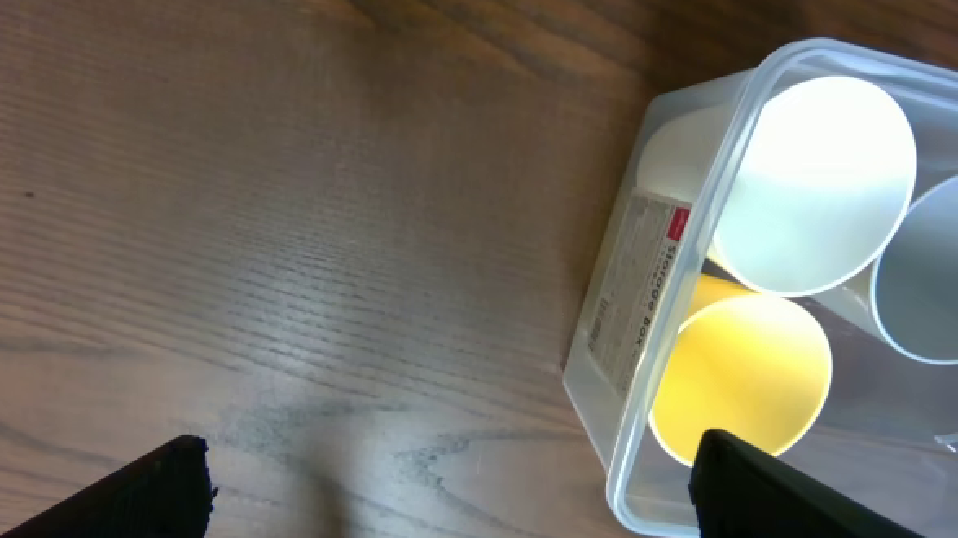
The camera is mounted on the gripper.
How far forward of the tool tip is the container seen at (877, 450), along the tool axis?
17.8 cm in the pointing direction.
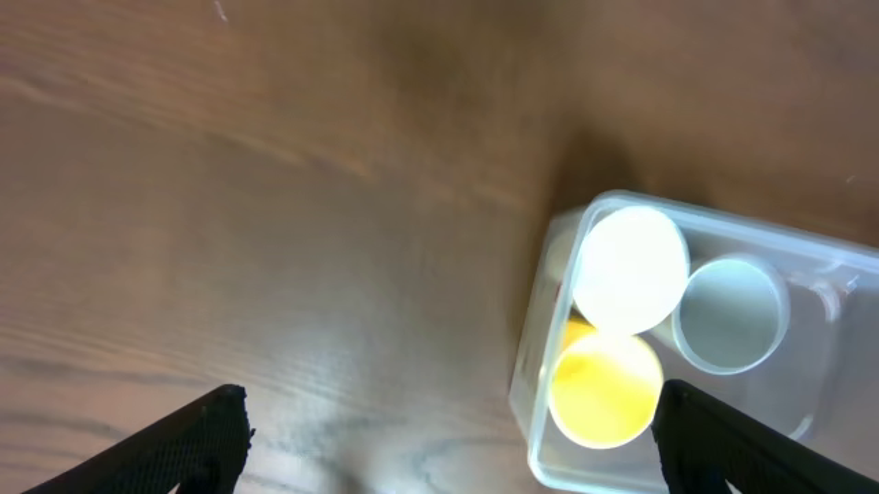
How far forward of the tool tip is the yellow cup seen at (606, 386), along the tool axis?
16.3 cm in the pointing direction.
